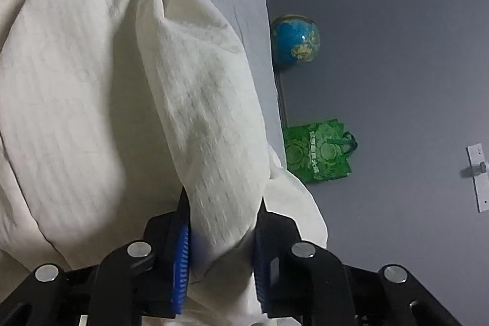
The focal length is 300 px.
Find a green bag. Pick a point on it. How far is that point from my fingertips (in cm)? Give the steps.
Where the fingertips would meet: pixel (223, 198), depth ≈ 13.1 cm
Green bag: pixel (319, 149), depth ≈ 147.0 cm
Forward = object depth − fingertip depth = 147.0 − 13.1 = 133.9 cm
Right of the fingertips ≈ 48.4 cm
Down from the fingertips ≈ 11.6 cm
Straight-line distance = √(forward² + right² + down²) = √(133.9² + 48.4² + 11.6²) = 142.9 cm
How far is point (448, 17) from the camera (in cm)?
135.2
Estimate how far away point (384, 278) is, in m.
0.06
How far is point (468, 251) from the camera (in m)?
0.99
